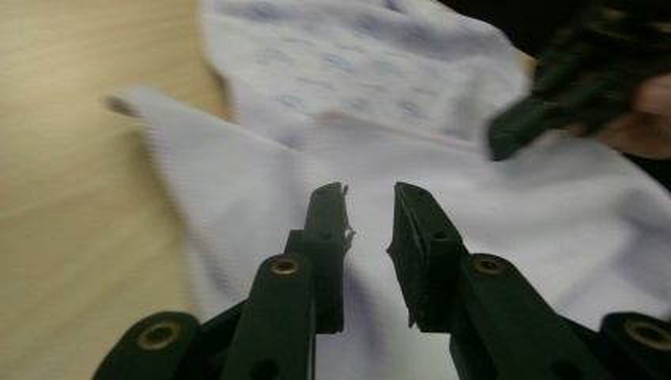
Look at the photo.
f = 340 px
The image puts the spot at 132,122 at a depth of 19.1 cm.
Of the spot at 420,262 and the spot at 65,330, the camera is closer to the spot at 420,262.
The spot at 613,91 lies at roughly 19.5 cm from the camera.
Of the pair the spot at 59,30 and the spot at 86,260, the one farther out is the spot at 59,30.
